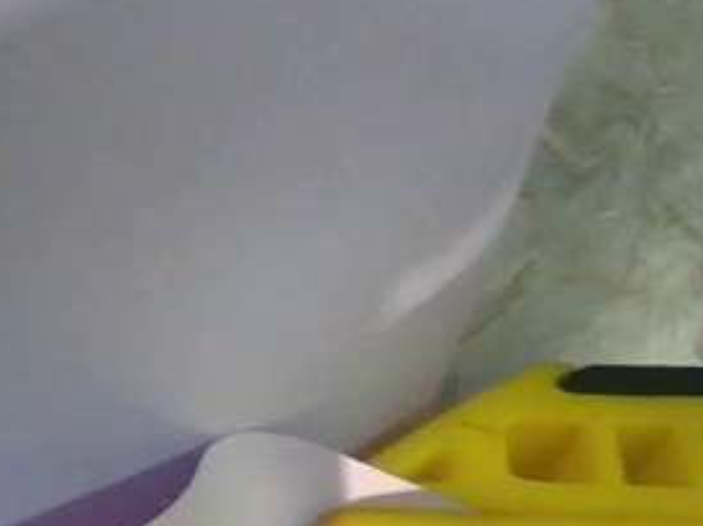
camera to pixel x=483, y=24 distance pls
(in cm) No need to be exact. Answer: 12 cm
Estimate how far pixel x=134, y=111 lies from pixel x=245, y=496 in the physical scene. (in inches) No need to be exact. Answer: 2 in
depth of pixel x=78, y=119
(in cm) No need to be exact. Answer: 7 cm
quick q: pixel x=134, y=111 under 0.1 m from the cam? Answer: yep
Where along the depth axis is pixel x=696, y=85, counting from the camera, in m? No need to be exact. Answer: 0.18 m
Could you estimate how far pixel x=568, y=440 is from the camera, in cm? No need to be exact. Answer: 13 cm
